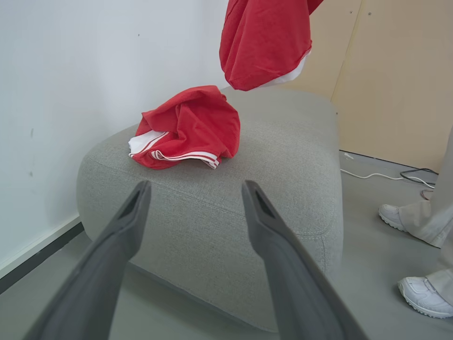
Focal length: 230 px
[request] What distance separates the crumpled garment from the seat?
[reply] 6.4 inches
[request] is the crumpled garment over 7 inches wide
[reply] No
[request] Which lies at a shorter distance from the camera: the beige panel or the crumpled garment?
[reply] The crumpled garment
